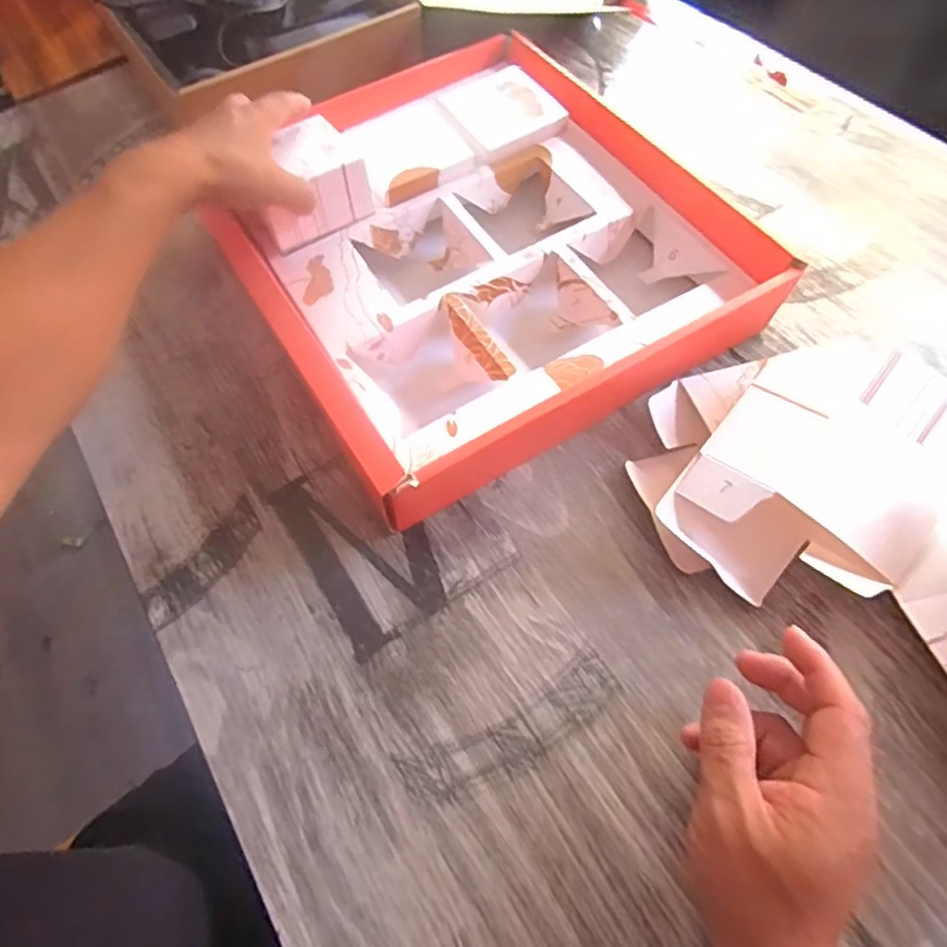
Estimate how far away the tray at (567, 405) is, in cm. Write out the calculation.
Endpoints: (369, 495), (784, 246)
True size ~ 39.3 cm
Apparent size = sqrt((784 - 369)**2 + (495 - 246)**2) = 484 px
Focal length ~ 630 px
Depth = focal length * true size / apparent size = 630 * 39.3 / 484 = 51.2 cm
